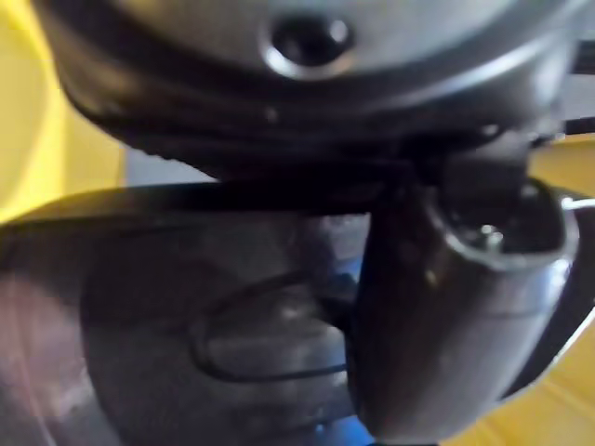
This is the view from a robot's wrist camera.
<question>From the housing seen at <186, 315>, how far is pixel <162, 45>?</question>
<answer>~6.6 cm.</answer>
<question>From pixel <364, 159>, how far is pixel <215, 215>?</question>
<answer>~4.0 cm.</answer>
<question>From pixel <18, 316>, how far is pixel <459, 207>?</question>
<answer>~11.1 cm.</answer>
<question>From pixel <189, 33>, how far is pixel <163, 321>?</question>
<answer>~7.2 cm.</answer>
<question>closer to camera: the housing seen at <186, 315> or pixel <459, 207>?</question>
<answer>Pixel <459, 207>.</answer>
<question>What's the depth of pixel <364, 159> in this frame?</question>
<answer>~6.0 cm.</answer>
